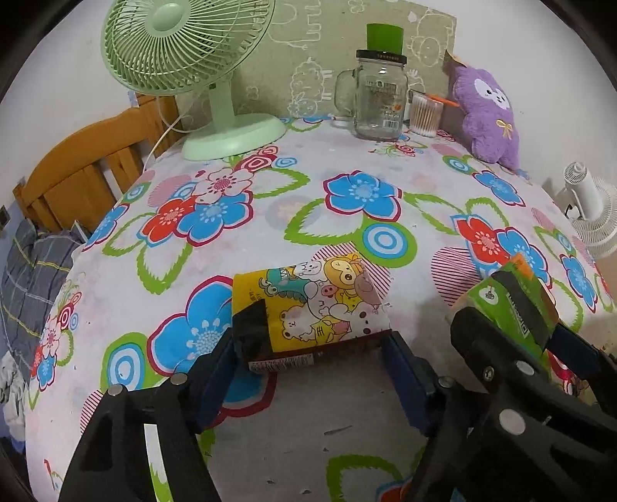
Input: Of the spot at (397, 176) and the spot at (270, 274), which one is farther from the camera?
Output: The spot at (397, 176).
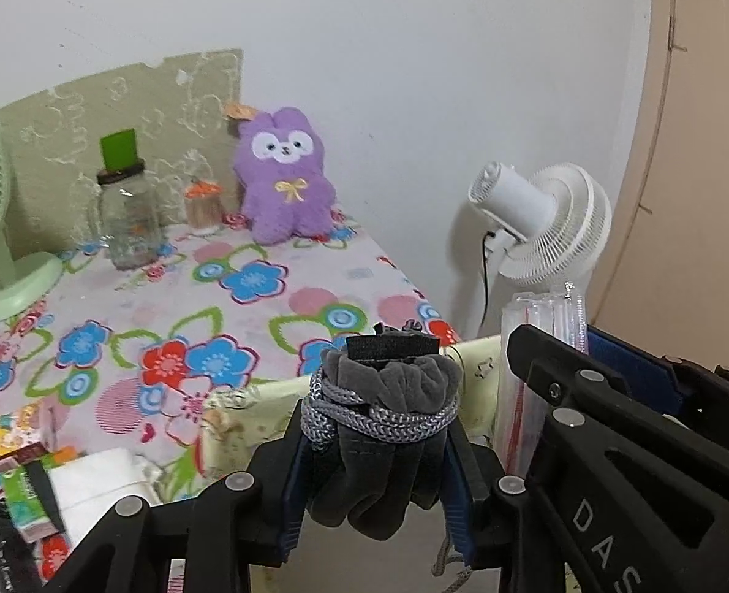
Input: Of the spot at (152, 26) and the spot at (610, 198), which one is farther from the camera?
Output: The spot at (610, 198).
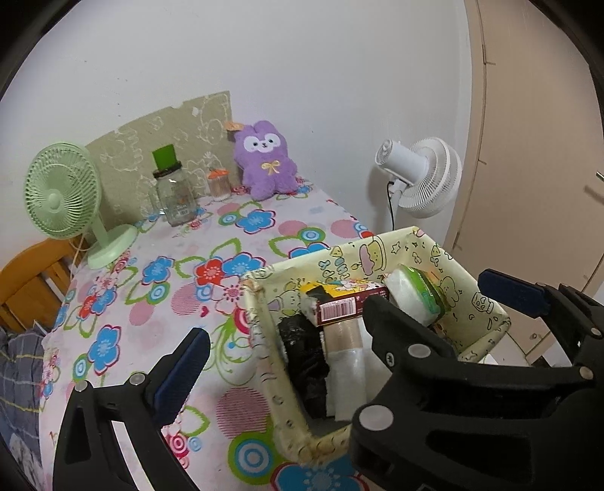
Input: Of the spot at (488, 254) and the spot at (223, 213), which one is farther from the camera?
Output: The spot at (488, 254).
